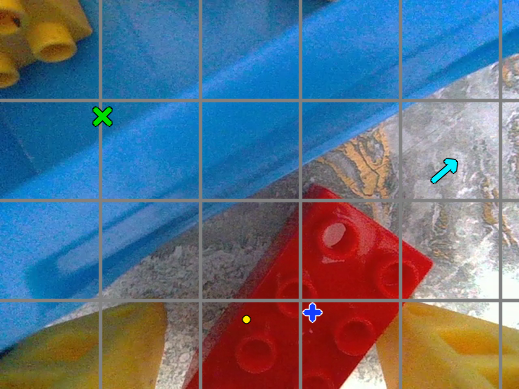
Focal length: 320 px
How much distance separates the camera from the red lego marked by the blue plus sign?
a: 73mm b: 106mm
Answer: a
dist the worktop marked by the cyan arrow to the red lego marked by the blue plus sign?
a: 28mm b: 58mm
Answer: b
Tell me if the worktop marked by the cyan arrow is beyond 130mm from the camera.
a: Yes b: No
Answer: b
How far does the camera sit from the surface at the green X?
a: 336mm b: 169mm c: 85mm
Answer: c
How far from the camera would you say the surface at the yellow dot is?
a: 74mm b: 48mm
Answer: a
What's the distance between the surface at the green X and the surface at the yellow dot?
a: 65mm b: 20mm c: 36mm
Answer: a
